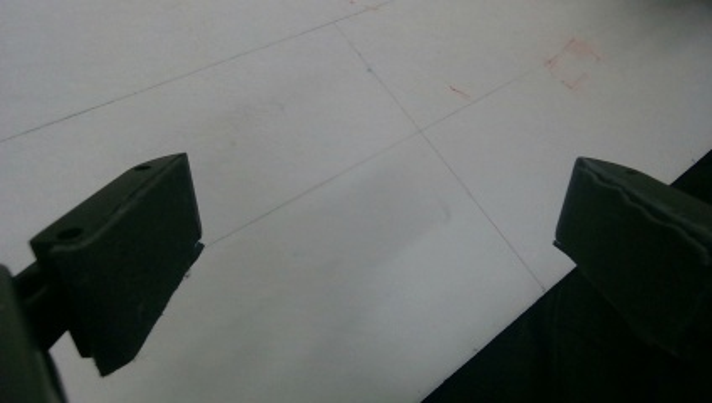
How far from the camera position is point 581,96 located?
0.800 ft

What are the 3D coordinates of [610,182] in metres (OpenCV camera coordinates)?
(0.051, -0.004, 0.072)

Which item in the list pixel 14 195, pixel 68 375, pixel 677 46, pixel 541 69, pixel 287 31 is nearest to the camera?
pixel 68 375

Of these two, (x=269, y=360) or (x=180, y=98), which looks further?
(x=180, y=98)

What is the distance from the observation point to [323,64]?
217mm

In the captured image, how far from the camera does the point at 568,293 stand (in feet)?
0.613

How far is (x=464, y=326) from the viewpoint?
0.563ft

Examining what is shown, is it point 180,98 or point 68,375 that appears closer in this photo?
point 68,375

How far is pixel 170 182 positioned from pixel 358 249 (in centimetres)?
11.2

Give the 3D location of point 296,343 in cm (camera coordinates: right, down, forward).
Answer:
(-2.6, 6.1, 15.6)

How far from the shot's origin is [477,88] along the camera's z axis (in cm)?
23.1

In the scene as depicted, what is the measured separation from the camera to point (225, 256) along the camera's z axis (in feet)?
0.542

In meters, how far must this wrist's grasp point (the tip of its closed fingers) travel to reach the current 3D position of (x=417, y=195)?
0.091

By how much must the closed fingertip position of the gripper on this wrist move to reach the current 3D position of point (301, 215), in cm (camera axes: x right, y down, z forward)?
(-3.2, 1.1, 7.1)

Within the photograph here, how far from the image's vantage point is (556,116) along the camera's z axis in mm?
233

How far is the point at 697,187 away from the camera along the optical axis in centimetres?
23.1

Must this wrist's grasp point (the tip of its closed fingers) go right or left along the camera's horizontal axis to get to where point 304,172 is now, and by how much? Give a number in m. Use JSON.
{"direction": "left", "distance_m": 0.031}

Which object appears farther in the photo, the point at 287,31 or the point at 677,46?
the point at 677,46

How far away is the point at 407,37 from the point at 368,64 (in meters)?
0.037

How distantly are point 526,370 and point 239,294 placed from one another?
0.136 metres

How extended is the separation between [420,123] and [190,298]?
150mm

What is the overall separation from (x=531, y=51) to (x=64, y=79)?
0.283m

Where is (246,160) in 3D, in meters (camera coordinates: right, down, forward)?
(-0.056, -0.021, 0.185)

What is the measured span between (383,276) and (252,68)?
138 millimetres

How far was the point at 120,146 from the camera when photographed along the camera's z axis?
0.177 m

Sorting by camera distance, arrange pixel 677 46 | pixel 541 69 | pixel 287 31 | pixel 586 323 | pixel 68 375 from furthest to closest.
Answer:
pixel 677 46, pixel 541 69, pixel 287 31, pixel 586 323, pixel 68 375

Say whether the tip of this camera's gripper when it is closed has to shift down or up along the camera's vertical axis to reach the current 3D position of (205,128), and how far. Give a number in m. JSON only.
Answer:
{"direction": "up", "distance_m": 0.033}
